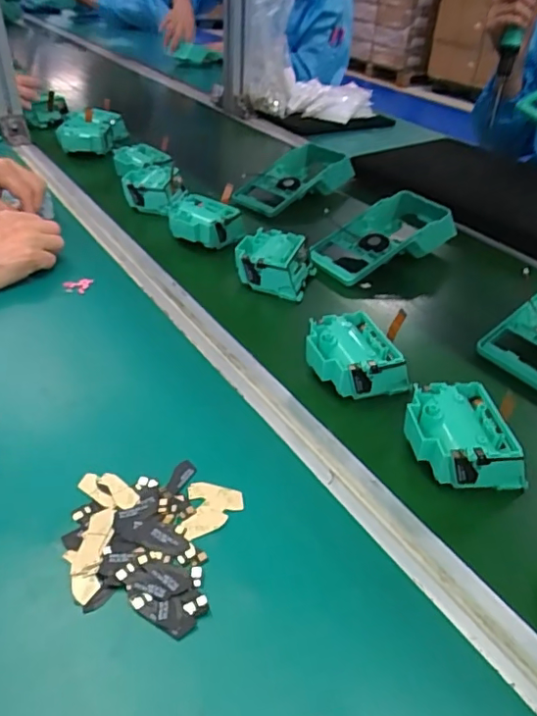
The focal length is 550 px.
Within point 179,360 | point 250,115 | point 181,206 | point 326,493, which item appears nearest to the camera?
point 326,493

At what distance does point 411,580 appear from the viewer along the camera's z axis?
12.96 inches

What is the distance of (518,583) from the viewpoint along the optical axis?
346 mm

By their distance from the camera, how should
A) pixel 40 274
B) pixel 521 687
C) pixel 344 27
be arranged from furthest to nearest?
pixel 344 27 → pixel 40 274 → pixel 521 687

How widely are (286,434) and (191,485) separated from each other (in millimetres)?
85

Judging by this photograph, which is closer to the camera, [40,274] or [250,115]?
[40,274]

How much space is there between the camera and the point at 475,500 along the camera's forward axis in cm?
39.1

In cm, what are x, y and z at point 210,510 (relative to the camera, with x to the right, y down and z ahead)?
(-3.8, 9.9, 35.5)

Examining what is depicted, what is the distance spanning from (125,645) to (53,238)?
438mm

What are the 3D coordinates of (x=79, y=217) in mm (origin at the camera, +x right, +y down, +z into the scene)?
(-246, -184, 717)

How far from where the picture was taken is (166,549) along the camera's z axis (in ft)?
1.084

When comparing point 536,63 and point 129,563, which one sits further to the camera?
point 536,63

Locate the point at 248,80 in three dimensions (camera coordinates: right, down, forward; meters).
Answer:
(-0.048, -0.668, 1.325)

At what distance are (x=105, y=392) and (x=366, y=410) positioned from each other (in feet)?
0.727

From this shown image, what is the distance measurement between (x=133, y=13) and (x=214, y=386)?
2.264 metres

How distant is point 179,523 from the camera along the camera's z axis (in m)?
0.348

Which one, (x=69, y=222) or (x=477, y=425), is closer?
(x=477, y=425)

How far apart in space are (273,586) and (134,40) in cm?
222.9

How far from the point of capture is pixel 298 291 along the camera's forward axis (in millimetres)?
578

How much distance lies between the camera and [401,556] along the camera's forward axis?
0.342m

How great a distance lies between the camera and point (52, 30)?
7.076 feet

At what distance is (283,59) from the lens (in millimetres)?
1173

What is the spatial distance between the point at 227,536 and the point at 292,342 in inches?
11.24
